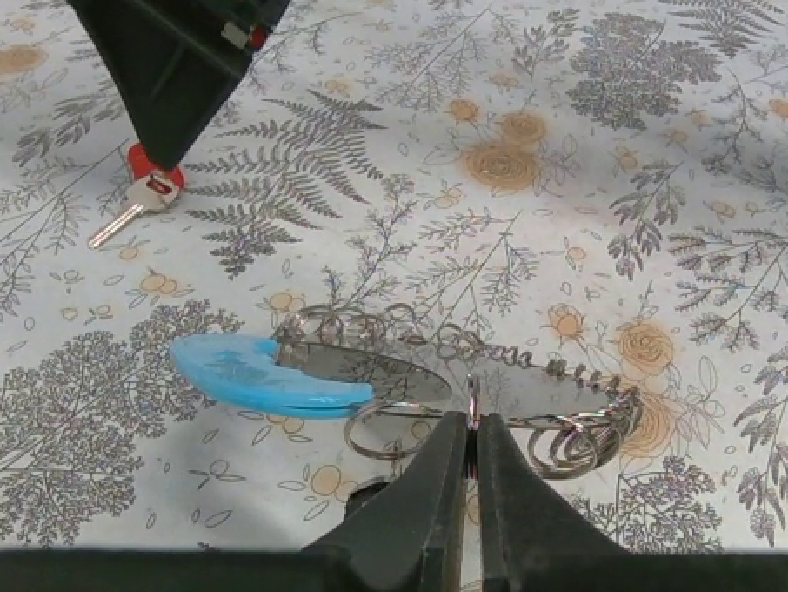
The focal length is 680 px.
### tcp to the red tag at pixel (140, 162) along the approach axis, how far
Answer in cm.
Around 20.7 cm

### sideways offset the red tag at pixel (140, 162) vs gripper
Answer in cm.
Left by 17.1 cm

